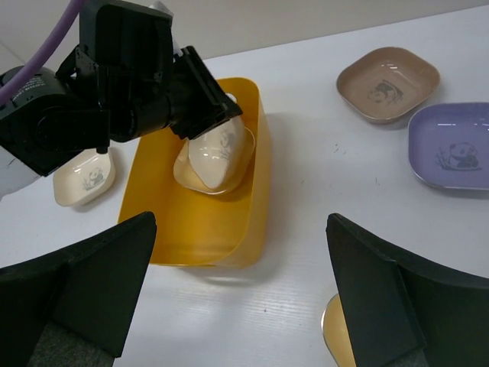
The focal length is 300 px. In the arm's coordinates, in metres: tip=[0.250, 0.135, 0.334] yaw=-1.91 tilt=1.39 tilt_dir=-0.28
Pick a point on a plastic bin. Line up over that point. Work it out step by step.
Plastic bin: at (191, 229)
Where the gripper would land: (325, 302)
Error right in the picture ~ -0.216 m
Error up in the picture ~ 0.126 m
Picture right, in the arm's axes = (cos(yaw), sin(yaw)) = (cos(-1.91), sin(-1.91)) = (-0.333, -0.943)
Picture up, in the arm's axes = (-sin(yaw), cos(yaw)) = (0.943, -0.333)
Move = error right * picture right + error up * picture up = -0.216 * (-0.333, -0.943) + 0.126 * (0.943, -0.333) = (0.191, 0.162) m
Target = tip + move = (0.250, 0.135) + (0.191, 0.162) = (0.441, 0.297) m
Distance to move = sqrt(0.191**2 + 0.162**2) = 0.250 m
Lined up before moving (within 0.02 m)? 0.250 >= 0.02, so no
